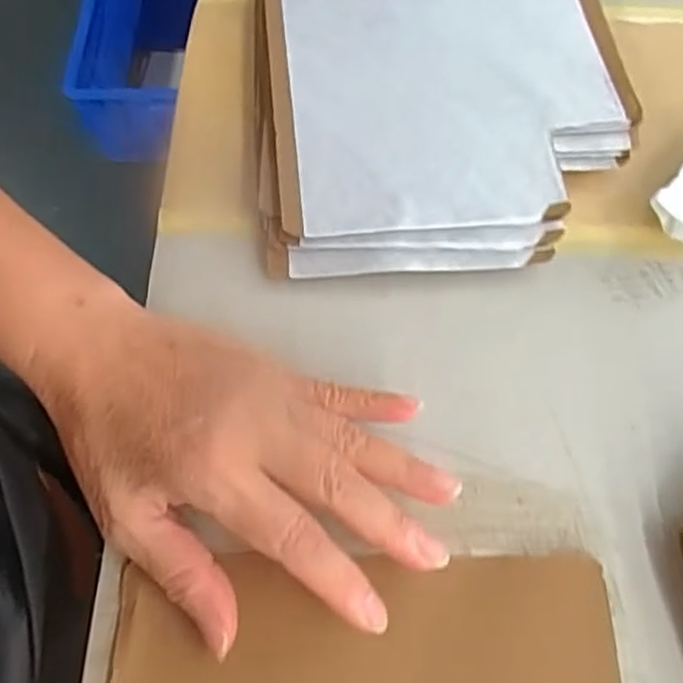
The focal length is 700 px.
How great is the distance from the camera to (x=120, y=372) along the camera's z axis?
0.928 ft

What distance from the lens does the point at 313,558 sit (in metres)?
0.273

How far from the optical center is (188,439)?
0.266 meters

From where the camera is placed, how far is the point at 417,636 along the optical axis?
11.91 inches

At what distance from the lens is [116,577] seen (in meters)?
0.301

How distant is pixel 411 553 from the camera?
28.6 centimetres

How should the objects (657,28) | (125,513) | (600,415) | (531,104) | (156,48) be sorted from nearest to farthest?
(125,513)
(600,415)
(531,104)
(657,28)
(156,48)

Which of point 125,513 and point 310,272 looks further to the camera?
point 310,272

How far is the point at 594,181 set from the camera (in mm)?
367

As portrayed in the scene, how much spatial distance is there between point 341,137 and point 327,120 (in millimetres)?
13

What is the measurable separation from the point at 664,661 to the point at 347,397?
0.165 metres

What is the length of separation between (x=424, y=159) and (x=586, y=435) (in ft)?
0.510

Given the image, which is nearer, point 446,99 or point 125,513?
point 125,513

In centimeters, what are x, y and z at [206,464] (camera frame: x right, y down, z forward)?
(-4.8, 4.3, 26.4)

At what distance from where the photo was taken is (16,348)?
0.288 metres

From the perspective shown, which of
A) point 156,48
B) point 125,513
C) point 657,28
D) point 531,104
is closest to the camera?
point 125,513

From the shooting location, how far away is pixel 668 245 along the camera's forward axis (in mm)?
355

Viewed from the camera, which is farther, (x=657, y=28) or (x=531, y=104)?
(x=657, y=28)

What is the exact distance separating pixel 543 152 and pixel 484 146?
0.106 feet

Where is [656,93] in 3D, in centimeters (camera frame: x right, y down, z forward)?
(19.1, -15.0, 40.0)

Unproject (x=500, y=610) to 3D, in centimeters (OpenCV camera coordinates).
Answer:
(6.6, 10.8, 30.4)

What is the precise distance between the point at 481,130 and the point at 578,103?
0.196 ft
